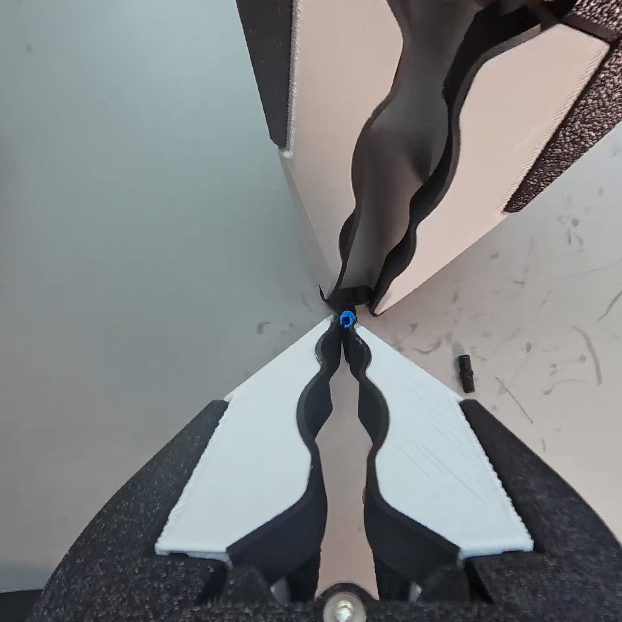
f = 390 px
> distance camera the surface at (404, 142)
Answer in centimeters. A rough figure will do.
16 centimetres
> i need the depth for the surface at (252, 94)
Answer in centimeters. A rough figure will do.
17 centimetres
> How far does the surface at (365, 106) lie from the point of view of this shot in centimeters? A rough figure will do.
10 centimetres
> What distance is there between the surface at (252, 94) and the surface at (404, 142) in centimeters? A rough figure will do.
6 centimetres
> How far does the surface at (269, 441) sit from the surface at (102, 597) in centimeters? A rough figure will do.
4 centimetres
> what depth is the surface at (44, 61) at
Answer in centimeters. A rough figure will do.
18 centimetres
> Depth estimate for the surface at (102, 597), please. Answer in centimeters. A rough figure will do.
5 centimetres
